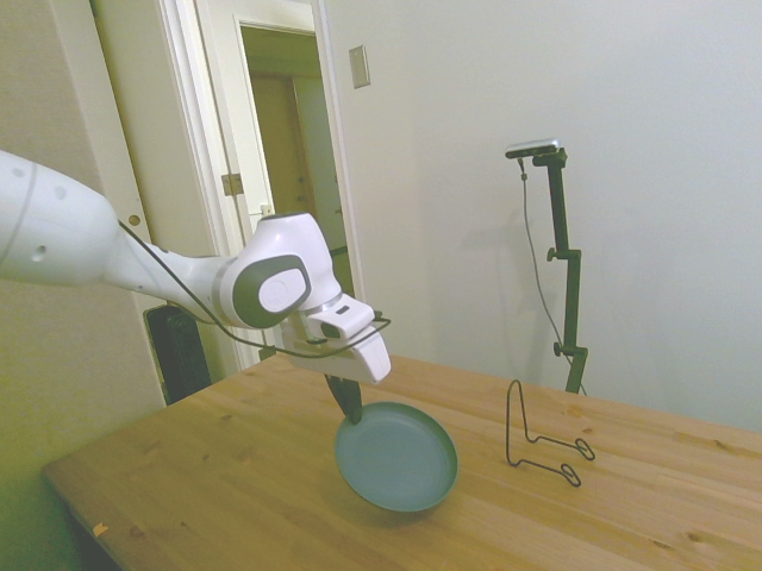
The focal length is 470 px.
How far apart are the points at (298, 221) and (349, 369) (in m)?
0.23
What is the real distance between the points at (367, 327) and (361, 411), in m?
0.17
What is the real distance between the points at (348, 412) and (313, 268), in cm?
25.9
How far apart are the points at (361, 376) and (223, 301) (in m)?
0.22
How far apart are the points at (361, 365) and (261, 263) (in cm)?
20.2
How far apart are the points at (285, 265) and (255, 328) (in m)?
0.09
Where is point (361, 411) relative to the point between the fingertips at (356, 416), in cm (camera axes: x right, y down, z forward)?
0.8, -1.2, -0.8
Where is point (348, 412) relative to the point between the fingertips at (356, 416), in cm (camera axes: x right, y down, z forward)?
-1.3, -1.1, -1.2
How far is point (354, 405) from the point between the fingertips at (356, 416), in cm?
3.7
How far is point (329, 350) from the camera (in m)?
0.70
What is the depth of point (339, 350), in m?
0.68
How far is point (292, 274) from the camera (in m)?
0.59
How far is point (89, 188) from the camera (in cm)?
44.3
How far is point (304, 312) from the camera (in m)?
0.65
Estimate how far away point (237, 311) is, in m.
0.56
